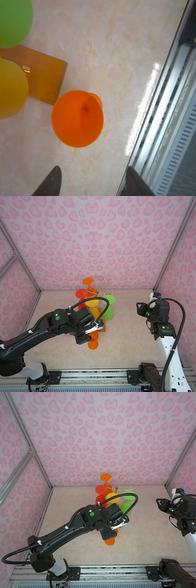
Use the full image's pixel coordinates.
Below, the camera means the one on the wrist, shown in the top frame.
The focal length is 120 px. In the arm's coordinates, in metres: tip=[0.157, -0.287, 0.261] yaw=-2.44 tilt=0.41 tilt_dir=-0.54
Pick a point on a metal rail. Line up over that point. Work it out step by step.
Metal rail: at (166, 128)
Spot straight below the gripper: (99, 136)
Offset right in the picture ≈ 0.174 m
Offset up in the picture ≈ -0.027 m, after correcting for the viewing angle (in raw pixels, the point is above the landing spot)
Picture right, in the arm's axes = (cos(yaw), sin(yaw)) = (cos(-2.44), sin(-2.44)) = (-0.764, -0.645)
Picture up, in the arm's axes = (-sin(yaw), cos(yaw)) = (0.645, -0.764)
Move = offset right × picture right + offset up × picture up = 0.174 × (-0.764, -0.645) + (-0.027) × (0.645, -0.764) = (-0.150, -0.092) m
New position = tip + move = (0.157, -0.287) + (-0.150, -0.092) = (0.007, -0.379) m
Distance to move = √((-0.150)² + (-0.092)²) = 0.176 m
Lined up before moving (within 0.02 m)? 0.176 ≥ 0.02, so no
